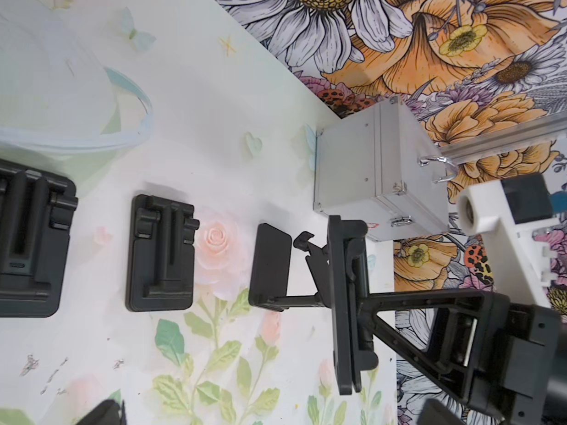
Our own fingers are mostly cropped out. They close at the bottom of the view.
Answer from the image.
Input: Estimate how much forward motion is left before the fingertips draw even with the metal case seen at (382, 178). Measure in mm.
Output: About 414mm.
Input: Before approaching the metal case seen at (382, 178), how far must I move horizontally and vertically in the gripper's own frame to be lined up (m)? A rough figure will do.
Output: 0.17m right; 0.05m down.
